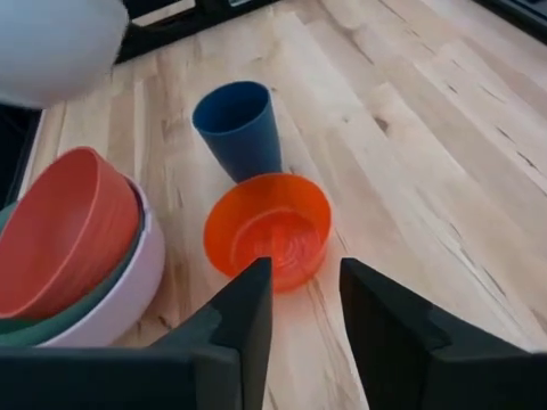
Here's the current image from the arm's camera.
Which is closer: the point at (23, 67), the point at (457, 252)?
the point at (23, 67)
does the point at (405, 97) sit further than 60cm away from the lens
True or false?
false
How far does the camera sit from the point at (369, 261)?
about 33.3cm
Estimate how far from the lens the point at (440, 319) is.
about 6.9cm
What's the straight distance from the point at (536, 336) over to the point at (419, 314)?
about 26.3cm
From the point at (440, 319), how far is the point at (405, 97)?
about 43.4cm
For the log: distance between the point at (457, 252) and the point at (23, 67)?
about 34.0cm
